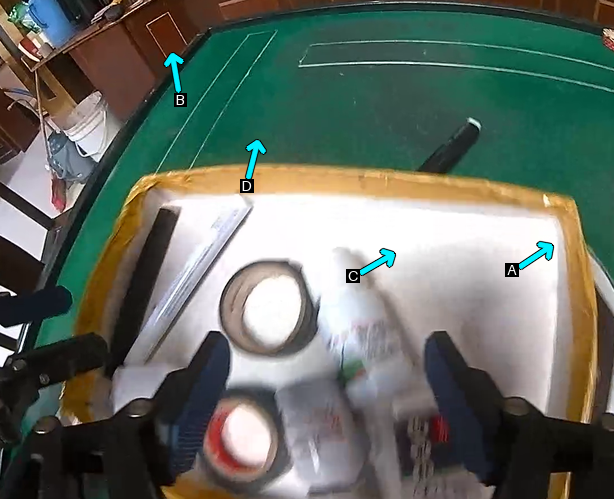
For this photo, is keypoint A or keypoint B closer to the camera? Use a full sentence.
In the comparison between keypoint A and keypoint B, the closer to the camera is keypoint A.
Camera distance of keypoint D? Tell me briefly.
Keypoint D is at a depth of 295 millimeters.
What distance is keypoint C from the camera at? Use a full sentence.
In this image, the depth of keypoint C is roughly 193 millimeters.
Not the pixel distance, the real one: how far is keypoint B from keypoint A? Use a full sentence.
The distance from keypoint B to keypoint A is 1442 millimeters.
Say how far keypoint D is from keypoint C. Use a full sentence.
The distance separating keypoint D and keypoint C is roughly 168 millimeters.
